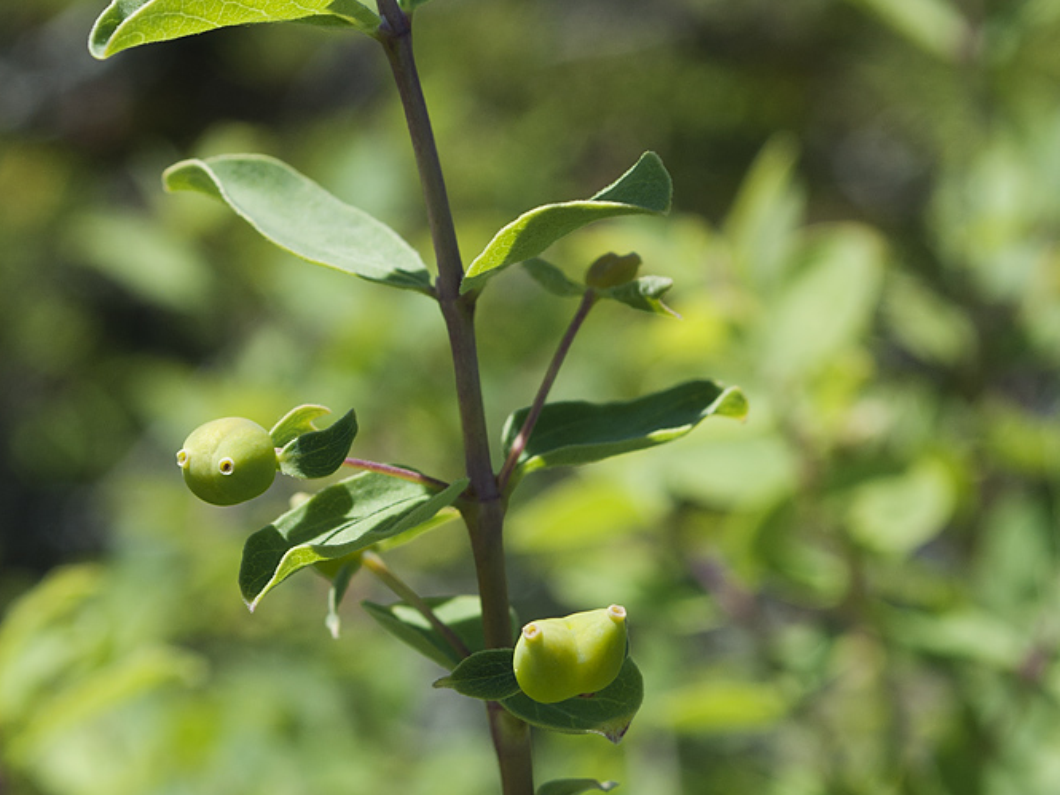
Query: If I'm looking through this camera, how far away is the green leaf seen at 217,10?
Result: 19.2 centimeters
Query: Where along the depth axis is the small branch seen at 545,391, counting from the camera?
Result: 20.5 centimeters
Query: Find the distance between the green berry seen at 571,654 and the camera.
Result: 18.0 centimeters
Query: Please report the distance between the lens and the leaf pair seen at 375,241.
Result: 21.7 centimeters
